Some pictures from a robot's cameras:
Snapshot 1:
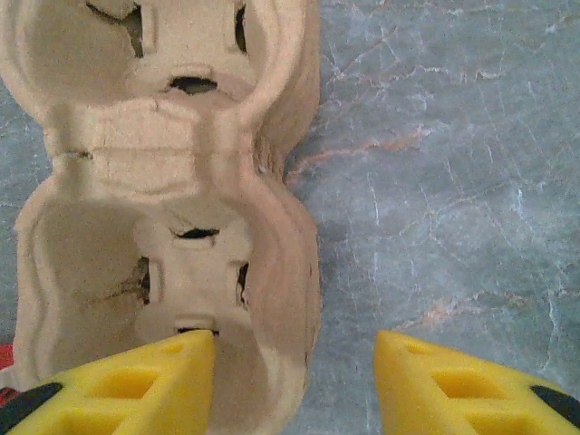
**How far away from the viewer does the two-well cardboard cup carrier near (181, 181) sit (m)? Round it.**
0.12 meters

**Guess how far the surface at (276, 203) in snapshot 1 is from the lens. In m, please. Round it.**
0.11 meters

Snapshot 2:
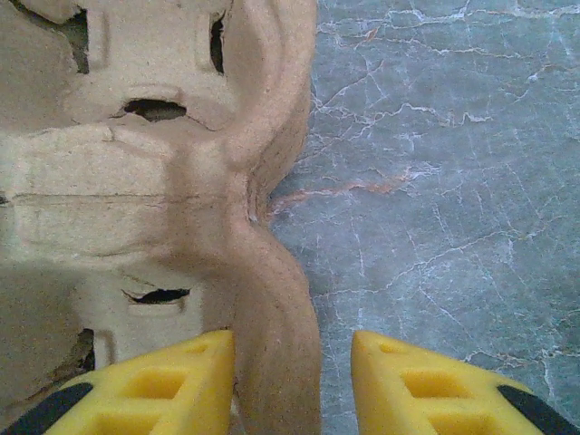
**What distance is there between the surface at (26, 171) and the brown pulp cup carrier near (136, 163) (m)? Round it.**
0.02 meters

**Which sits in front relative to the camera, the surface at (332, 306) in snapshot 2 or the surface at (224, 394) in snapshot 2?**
The surface at (224, 394) in snapshot 2

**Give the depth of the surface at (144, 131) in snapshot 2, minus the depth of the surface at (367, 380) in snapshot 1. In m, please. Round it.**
-0.10 meters

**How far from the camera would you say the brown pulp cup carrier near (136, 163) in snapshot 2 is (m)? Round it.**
0.08 meters

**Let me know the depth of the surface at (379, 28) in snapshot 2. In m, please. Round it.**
0.20 meters

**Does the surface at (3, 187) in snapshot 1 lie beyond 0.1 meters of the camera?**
Yep

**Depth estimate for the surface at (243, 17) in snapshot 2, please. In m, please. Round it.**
0.09 meters

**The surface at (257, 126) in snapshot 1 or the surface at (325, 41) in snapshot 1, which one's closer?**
The surface at (257, 126) in snapshot 1

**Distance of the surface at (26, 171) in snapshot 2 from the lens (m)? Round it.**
0.08 meters

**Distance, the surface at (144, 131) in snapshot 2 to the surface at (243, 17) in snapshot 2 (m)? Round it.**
0.04 meters

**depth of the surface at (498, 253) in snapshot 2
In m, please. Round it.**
0.18 meters

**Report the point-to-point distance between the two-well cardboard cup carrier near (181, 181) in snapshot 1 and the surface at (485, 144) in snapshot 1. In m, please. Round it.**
0.17 meters

